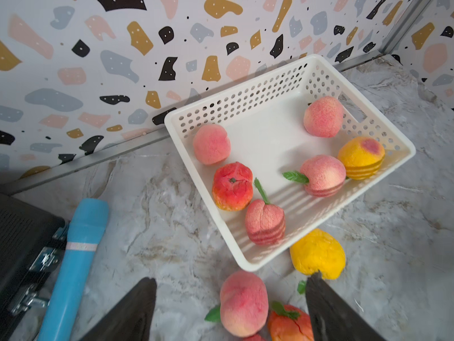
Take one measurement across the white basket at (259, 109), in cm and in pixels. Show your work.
Actual span ≈ 25.2 cm
Edges: (239, 83), (333, 214)
Apparent span = √((333 - 239)² + (214 - 83)²) = 161 px
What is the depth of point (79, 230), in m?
0.267
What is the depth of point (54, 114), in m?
0.292
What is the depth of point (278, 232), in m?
0.276
